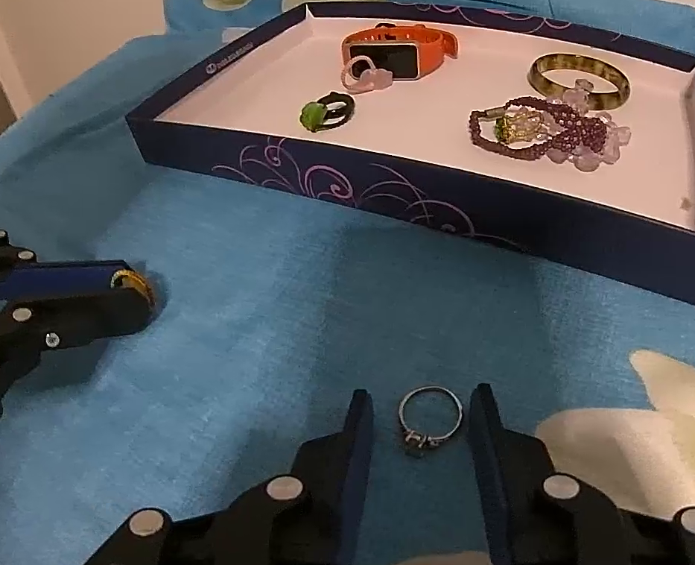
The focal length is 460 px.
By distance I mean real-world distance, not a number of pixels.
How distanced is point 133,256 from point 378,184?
0.382ft

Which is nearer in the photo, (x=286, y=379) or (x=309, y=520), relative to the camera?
(x=309, y=520)

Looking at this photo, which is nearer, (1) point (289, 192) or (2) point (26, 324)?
(2) point (26, 324)

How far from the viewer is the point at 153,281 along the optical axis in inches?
7.12

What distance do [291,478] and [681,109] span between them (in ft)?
0.915

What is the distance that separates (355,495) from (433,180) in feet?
0.347

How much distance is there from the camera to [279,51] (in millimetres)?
311

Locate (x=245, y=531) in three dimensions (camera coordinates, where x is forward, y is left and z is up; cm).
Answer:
(6.6, 1.8, -4.0)

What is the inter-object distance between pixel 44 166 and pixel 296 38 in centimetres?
21.7

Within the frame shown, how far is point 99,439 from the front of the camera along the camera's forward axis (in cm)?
13.7

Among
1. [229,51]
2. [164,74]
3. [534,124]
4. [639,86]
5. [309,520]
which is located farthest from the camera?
[164,74]

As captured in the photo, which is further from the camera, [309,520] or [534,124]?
[534,124]

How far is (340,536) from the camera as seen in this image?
0.228ft

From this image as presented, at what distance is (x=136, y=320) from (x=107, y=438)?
45mm

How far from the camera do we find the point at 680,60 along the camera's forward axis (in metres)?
0.201

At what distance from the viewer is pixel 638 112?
20.5 cm

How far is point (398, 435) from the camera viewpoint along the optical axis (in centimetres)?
12.2

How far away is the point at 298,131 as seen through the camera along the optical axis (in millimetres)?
233

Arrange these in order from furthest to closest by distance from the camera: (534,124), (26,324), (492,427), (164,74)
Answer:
(164,74) → (534,124) → (26,324) → (492,427)

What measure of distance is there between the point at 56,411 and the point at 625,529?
7.24 inches

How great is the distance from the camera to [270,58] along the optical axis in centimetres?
30.6

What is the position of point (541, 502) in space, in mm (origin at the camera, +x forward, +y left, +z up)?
(71, -34, -40)

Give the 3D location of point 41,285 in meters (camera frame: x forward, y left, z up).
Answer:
(0.148, 0.119, 0.000)
